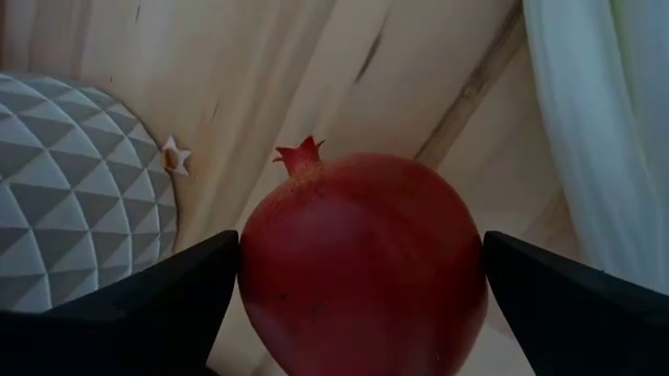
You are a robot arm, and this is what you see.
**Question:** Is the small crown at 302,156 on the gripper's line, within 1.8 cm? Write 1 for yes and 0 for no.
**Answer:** 0

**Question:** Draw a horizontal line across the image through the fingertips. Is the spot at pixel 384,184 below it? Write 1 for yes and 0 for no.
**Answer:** 0

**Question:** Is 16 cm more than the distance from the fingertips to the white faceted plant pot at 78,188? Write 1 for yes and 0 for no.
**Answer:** 1

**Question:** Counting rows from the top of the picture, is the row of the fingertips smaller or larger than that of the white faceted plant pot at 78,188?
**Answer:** larger

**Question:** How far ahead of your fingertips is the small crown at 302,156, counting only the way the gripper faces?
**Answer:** 16 mm

